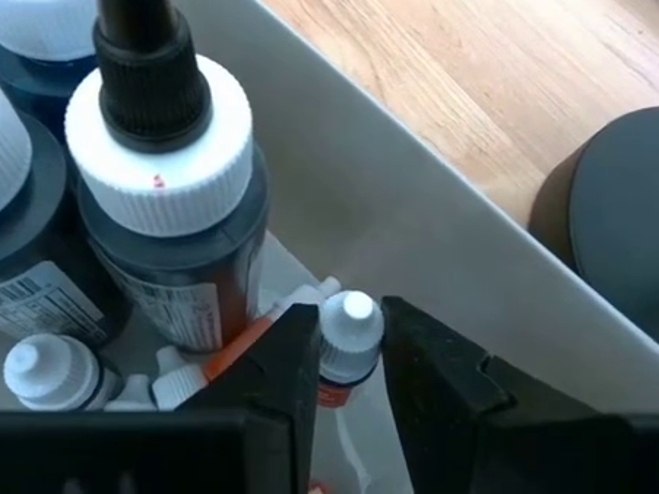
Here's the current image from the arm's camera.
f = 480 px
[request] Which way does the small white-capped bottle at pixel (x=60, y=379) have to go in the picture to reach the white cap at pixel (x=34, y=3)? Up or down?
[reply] Up
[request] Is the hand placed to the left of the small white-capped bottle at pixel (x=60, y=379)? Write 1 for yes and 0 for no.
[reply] 0
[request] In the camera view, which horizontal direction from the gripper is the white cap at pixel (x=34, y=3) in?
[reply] Left
